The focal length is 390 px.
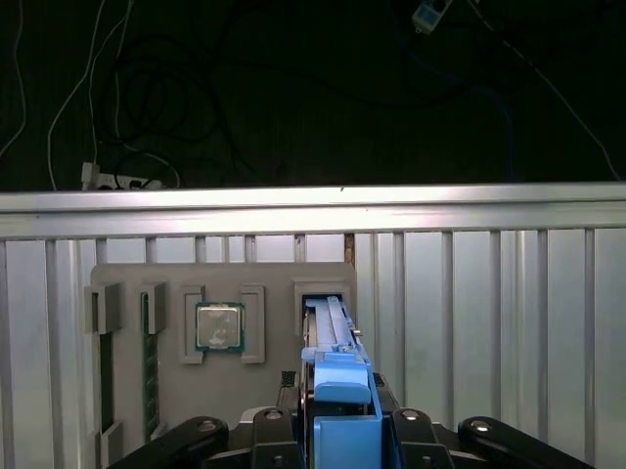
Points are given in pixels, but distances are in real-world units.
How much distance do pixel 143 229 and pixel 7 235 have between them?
0.356 feet

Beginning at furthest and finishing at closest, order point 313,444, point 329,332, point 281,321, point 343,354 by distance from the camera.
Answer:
point 281,321
point 329,332
point 343,354
point 313,444

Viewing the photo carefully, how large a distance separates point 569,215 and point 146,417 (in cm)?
37.0

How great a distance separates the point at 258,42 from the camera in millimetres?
1124

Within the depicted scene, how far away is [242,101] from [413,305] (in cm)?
97.9

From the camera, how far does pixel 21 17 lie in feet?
3.70

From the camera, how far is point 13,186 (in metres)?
1.13

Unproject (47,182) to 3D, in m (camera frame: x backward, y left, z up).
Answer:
(-1.133, 0.786, 0.170)

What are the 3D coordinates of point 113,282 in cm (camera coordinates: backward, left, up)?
(-29.7, 15.4, -3.3)

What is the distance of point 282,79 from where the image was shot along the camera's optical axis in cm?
113.0

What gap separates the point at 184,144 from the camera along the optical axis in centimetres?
113.3

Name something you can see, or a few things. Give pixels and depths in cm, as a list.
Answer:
- grey tray (273, 279): 30.5 cm
- desk (469, 294): 31.8 cm
- small square chip (219, 325): 29.2 cm
- disk (329, 327): 19.1 cm

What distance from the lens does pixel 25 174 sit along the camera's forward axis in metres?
1.13

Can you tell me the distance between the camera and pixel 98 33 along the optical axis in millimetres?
1127

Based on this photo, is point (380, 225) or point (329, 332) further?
point (380, 225)

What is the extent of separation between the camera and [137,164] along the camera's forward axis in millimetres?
1133

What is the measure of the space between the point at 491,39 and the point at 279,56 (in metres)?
0.63

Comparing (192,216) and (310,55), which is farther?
(310,55)
